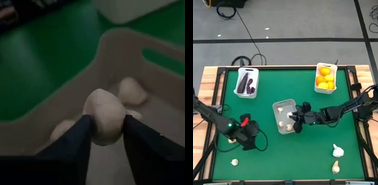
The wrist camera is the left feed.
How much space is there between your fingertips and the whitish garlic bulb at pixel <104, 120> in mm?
15 mm
